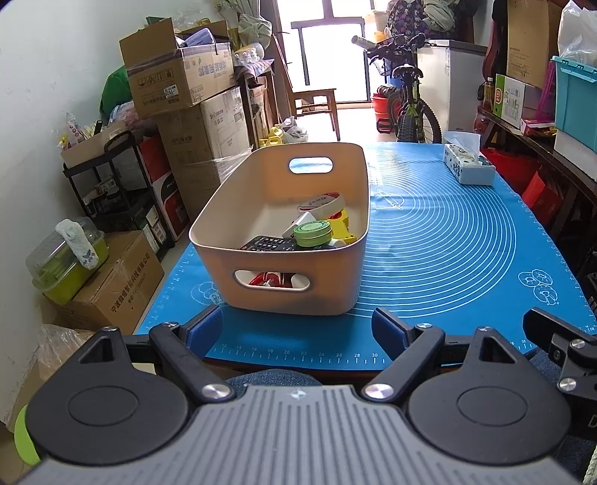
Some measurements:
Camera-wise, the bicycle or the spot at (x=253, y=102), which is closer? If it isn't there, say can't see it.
bicycle
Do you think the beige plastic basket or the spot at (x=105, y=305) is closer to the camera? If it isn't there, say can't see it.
beige plastic basket
